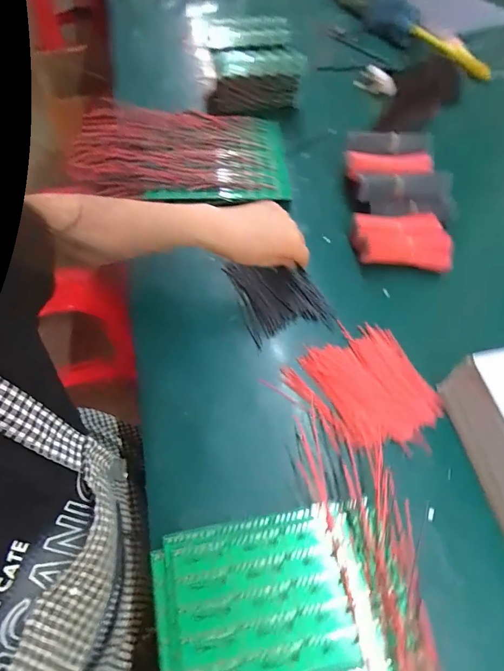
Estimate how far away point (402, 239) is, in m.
0.539
